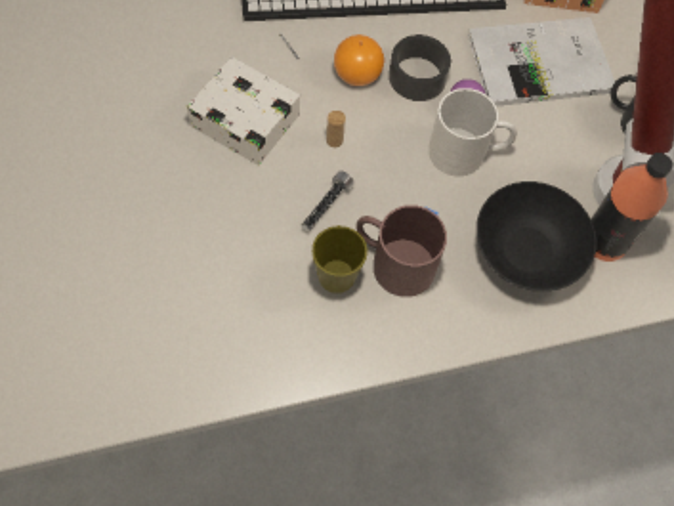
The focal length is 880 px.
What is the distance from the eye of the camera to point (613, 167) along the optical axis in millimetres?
1285

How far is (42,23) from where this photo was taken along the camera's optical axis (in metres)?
1.389

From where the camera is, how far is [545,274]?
1.239 m

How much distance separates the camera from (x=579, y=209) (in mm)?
1237

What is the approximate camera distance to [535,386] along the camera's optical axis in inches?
83.01

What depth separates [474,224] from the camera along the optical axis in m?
1.274

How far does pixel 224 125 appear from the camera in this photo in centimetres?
126.4

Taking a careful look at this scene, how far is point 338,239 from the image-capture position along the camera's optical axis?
1.191 m

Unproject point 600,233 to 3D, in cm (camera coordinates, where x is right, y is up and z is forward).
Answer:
(36.9, 2.8, 121.0)

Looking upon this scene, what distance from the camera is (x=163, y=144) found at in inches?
51.46
